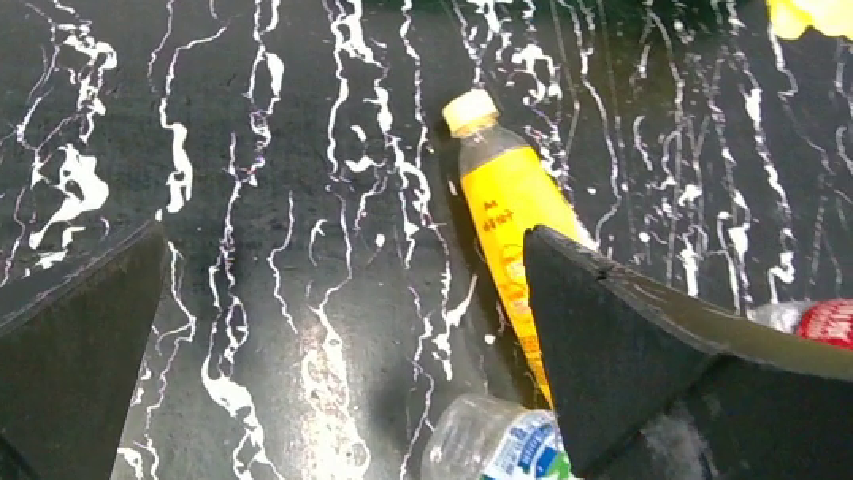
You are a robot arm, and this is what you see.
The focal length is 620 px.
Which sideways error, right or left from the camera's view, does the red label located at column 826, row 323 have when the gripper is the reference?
right
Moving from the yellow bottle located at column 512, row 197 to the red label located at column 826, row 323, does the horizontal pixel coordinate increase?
yes
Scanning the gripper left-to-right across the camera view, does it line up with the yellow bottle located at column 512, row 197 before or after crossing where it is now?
after
